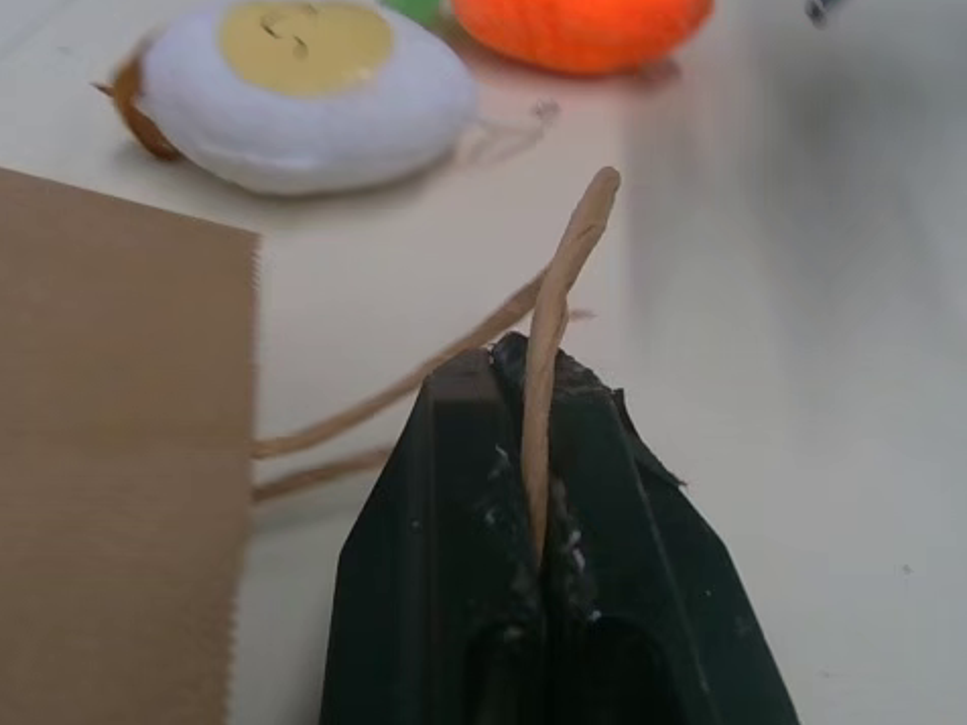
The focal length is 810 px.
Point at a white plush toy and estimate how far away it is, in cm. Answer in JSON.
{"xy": [291, 98], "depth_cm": 20.3}
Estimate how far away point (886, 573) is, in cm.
15.2
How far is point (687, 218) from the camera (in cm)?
23.0
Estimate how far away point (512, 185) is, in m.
0.240
